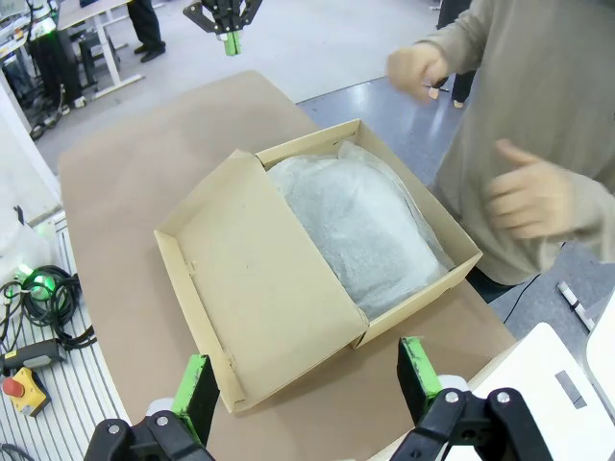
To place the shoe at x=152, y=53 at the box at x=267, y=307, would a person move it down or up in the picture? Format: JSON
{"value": "down"}
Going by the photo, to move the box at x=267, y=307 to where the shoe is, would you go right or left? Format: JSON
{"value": "left"}
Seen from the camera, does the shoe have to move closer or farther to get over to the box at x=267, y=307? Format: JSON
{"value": "closer"}
